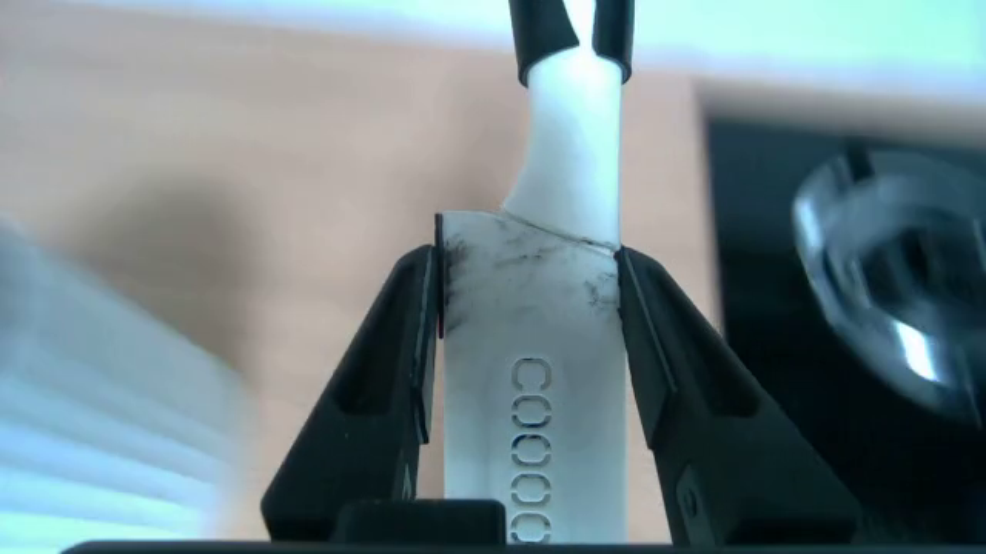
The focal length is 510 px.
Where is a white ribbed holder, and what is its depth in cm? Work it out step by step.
Pixel: (535, 354)
Opposite edges: (449, 272), (615, 271)
Apparent size = √((615 - 449)² + (272 - 271)²) = 166 px
True size ≈ 4.7 cm
Distance = focal length × true size / apparent size = 510 × 4.7 / 166 = 14.4 cm
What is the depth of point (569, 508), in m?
0.13
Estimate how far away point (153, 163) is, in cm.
50.4
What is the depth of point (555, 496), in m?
0.13
